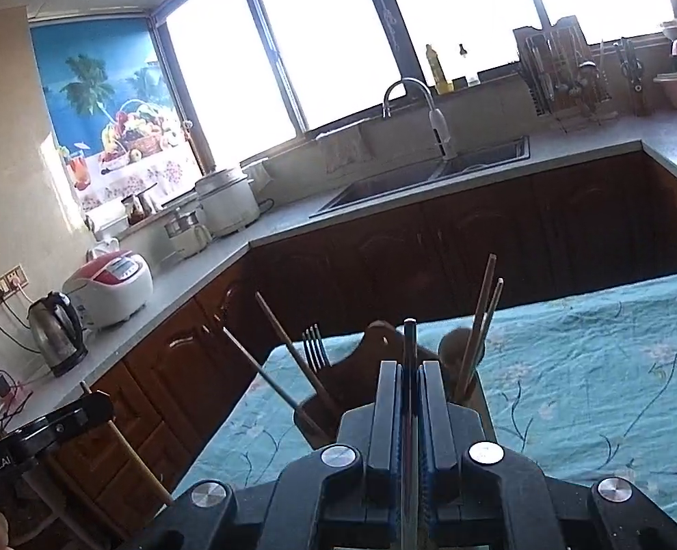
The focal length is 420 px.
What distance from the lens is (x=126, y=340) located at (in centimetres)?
110.4

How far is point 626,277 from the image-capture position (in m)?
1.083

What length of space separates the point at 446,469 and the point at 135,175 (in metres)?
2.251

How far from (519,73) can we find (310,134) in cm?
110.9

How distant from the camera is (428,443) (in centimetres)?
8.4

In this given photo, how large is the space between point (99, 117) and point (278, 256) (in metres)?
1.244

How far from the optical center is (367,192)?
1.641 meters

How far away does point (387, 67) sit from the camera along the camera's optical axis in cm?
181.5

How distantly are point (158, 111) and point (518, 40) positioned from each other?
1.901 metres

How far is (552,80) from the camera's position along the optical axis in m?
1.229

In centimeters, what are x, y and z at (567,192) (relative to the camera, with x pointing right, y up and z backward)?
(65.4, 23.9, -106.7)

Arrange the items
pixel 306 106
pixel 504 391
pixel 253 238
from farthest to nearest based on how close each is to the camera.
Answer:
pixel 306 106 > pixel 253 238 > pixel 504 391

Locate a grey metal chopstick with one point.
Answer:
(409,547)

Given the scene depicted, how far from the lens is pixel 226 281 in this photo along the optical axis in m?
1.501

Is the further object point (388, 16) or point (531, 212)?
point (388, 16)

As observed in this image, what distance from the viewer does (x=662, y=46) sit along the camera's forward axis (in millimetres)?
1032

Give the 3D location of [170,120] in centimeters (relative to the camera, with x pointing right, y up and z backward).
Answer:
(-101.0, 88.1, -221.7)

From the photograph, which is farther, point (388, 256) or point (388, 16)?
point (388, 16)
